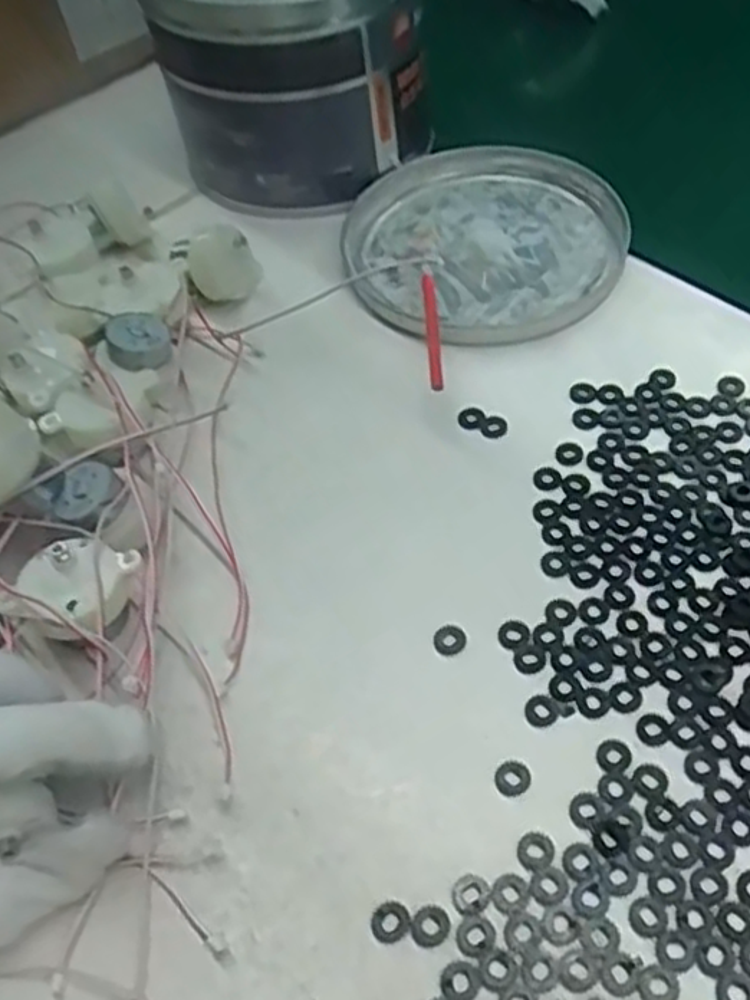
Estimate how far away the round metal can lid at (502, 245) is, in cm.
43.2
